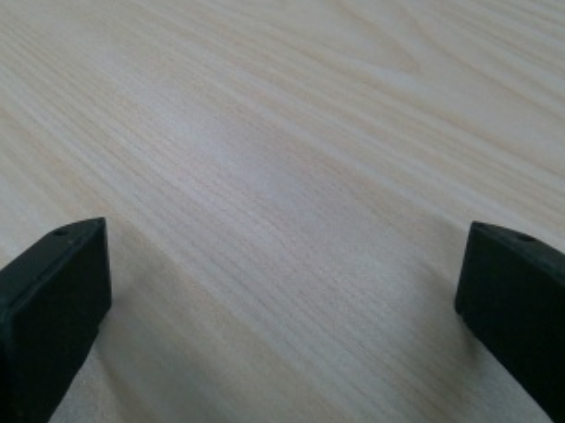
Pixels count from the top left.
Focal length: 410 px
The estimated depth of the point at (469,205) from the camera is 0.12 meters.
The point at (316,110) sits 0.13 meters from the camera.
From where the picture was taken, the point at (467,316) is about 0.10 meters away.
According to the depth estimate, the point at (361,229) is 0.11 meters from the camera.
